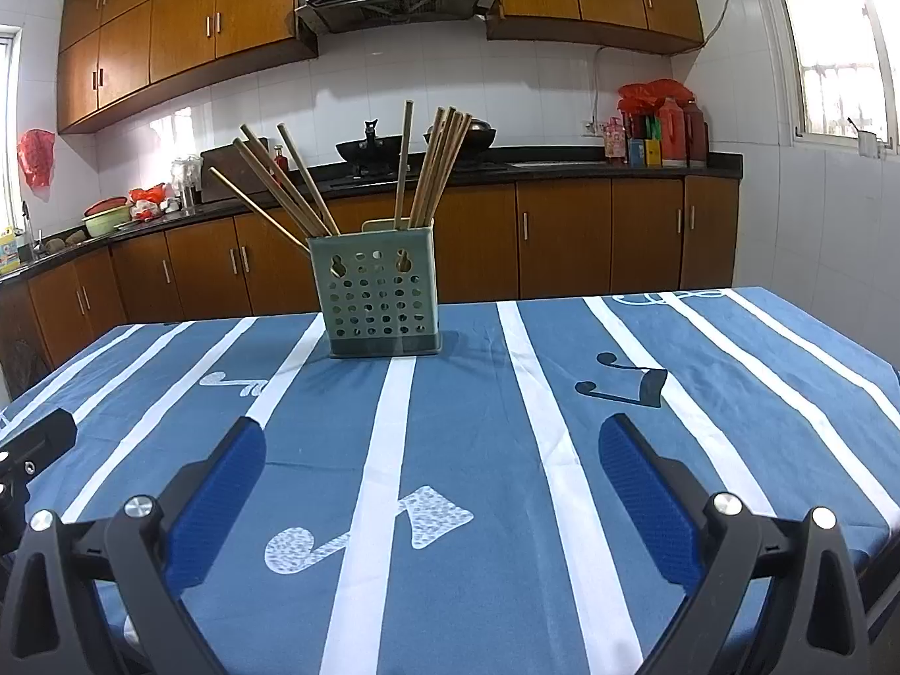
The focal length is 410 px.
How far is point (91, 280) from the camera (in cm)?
133.5
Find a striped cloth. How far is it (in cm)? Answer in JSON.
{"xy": [433, 558], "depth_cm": 20.2}
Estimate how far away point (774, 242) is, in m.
1.29
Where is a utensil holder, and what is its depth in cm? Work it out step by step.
Pixel: (374, 279)
Edges: (318, 293), (435, 284)
Size in the image = sqrt((435 - 318)**2 + (293 - 284)**2) = 117 px
Actual size ~ 12.6 cm
Depth = focal length * actual size / size in the image = 410 * 12.6 / 117 = 44.2 cm
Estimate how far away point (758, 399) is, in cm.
28.6
